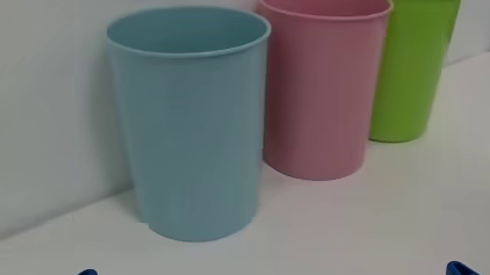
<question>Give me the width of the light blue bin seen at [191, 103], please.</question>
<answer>~14.3 centimeters</answer>
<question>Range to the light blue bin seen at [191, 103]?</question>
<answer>~41.7 centimeters</answer>
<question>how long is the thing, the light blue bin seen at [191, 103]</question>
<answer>~26.4 centimeters</answer>
